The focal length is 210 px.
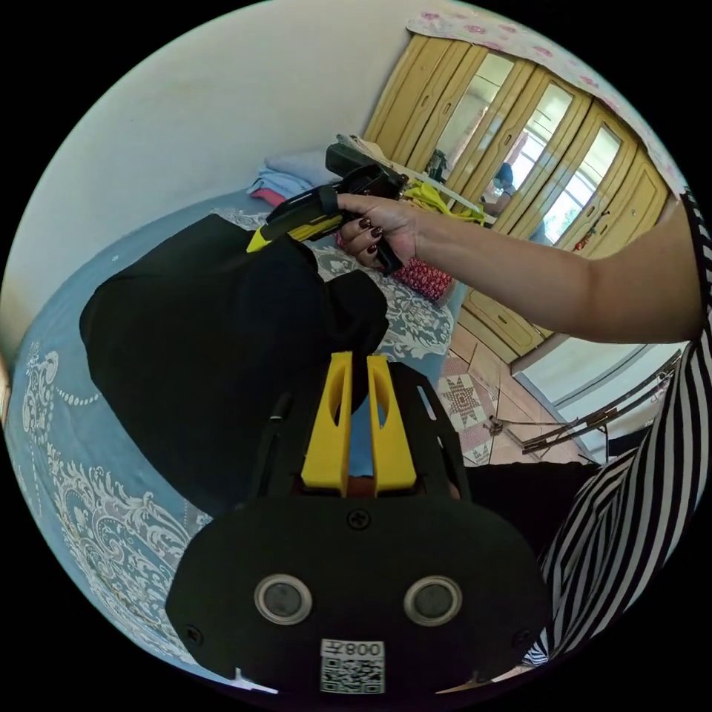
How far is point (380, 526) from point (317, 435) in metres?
0.04

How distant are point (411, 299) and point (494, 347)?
1.46 metres

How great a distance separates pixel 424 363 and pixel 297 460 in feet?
1.30

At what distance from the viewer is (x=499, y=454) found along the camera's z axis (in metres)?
1.08

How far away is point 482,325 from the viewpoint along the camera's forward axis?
1505 millimetres

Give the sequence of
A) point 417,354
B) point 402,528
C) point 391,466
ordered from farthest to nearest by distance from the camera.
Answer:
1. point 417,354
2. point 391,466
3. point 402,528

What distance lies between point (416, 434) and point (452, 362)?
1410 mm

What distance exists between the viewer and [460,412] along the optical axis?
3.783ft

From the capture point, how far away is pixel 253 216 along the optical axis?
566 millimetres

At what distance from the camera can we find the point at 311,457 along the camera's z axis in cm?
6.8

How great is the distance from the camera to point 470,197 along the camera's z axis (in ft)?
3.10

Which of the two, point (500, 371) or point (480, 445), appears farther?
point (500, 371)

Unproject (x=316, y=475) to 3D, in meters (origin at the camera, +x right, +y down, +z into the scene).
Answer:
(-0.014, 0.038, 0.063)

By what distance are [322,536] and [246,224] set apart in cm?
78.1

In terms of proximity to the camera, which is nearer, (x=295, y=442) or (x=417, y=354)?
(x=295, y=442)

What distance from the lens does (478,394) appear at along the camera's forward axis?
1.28m

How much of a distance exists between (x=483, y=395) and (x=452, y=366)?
0.33 m

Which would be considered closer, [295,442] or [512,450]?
[295,442]

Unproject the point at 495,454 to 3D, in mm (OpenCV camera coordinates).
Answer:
(874, 586, 1076)

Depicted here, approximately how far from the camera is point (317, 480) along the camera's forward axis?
62 millimetres

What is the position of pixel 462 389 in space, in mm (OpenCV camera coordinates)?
(678, 180, 1254)

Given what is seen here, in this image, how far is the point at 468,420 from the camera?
44.96 inches

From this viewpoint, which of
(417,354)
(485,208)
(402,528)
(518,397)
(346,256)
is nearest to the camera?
(402,528)
